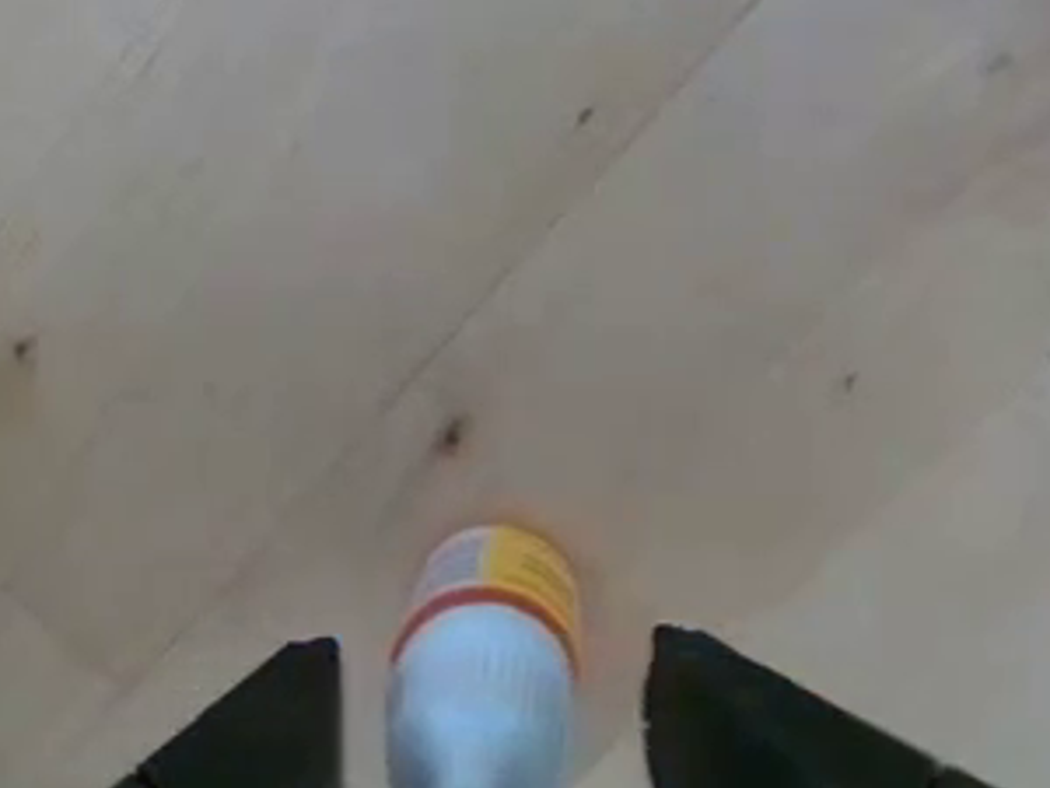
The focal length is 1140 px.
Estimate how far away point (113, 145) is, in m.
0.127
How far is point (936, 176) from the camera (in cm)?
11.4
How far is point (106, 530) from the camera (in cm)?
14.0
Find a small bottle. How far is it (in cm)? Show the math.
Location: (491, 628)
Opposite edges: (389, 683), (571, 699)
Size in pixels = √((571 − 389)² + (699 − 683)²) = 183 px
Physical size ≈ 1.6 cm
Depth = focal length × physical size ÷ size in pixels = 1140 × 1.6 ÷ 183 = 10.0 cm
